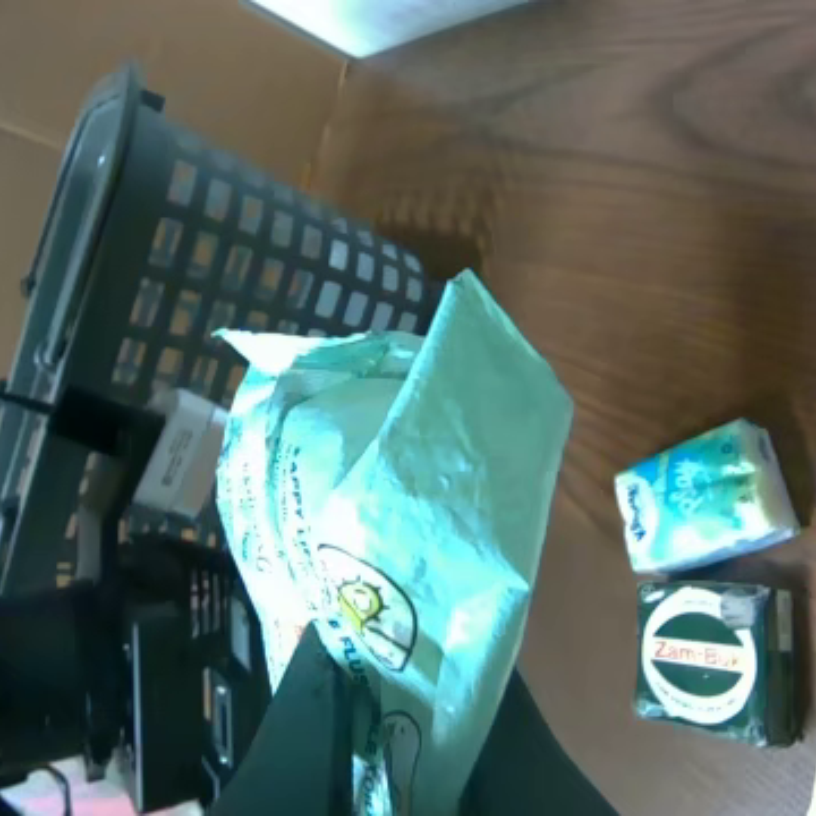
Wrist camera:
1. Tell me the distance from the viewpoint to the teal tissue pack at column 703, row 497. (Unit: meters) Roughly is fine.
0.33 meters.
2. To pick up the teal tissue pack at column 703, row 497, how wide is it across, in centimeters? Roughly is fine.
7 centimeters.
